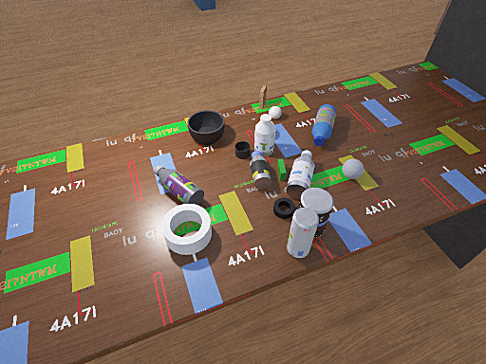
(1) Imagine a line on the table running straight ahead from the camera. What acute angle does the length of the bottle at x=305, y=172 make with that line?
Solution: about 18 degrees
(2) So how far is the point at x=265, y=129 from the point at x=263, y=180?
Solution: about 0.150 m
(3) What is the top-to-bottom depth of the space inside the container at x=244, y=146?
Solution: about 0.026 m
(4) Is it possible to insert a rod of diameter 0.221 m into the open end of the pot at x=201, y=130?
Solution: no
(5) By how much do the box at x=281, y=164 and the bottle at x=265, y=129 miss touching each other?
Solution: about 0.051 m
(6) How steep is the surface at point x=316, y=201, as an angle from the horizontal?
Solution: about 0 degrees
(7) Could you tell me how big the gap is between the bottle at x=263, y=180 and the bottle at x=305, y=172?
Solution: about 0.044 m
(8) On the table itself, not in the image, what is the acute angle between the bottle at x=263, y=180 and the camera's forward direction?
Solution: about 7 degrees
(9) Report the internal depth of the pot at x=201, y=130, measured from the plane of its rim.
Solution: about 0.053 m
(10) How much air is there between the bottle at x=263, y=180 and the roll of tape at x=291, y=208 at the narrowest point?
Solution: about 0.055 m
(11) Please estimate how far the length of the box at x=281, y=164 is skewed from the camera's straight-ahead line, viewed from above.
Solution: about 4 degrees
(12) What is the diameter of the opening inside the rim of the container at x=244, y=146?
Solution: about 0.044 m
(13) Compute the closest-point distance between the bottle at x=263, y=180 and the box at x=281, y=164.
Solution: about 0.030 m
